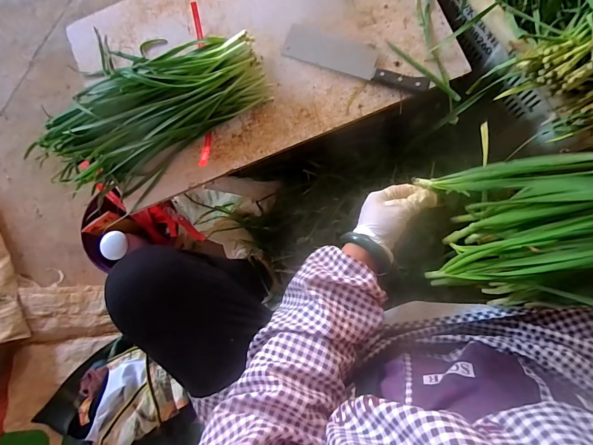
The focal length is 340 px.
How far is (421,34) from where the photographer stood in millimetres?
613

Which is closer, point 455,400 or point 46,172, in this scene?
point 455,400

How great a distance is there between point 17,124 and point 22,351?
67.6 centimetres

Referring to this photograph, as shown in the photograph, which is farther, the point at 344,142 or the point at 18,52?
the point at 18,52

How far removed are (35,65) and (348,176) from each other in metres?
1.081

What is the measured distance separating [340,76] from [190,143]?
30.1 cm

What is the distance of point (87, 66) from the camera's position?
2.230 feet

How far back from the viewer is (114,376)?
31.33 inches

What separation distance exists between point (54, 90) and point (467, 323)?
1307 mm

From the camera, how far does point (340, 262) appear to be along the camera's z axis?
395 millimetres

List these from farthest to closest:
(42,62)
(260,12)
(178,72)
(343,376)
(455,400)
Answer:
(42,62)
(260,12)
(178,72)
(343,376)
(455,400)

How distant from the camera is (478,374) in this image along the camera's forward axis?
341mm

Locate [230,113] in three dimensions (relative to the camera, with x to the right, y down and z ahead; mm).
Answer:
(-120, -199, 620)

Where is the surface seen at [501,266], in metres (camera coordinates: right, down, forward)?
(0.201, 0.043, 0.331)

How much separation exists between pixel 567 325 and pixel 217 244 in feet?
2.540

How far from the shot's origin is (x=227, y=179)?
29.24 inches

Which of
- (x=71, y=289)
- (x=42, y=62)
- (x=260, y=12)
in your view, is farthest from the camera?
(x=42, y=62)

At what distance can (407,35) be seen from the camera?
0.618 metres

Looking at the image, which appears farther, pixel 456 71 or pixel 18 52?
pixel 18 52

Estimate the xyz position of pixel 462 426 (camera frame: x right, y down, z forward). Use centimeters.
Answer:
(10.8, 13.3, 22.0)

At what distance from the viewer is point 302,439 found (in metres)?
0.294

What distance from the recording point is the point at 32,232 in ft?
3.316

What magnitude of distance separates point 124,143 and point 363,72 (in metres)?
0.453
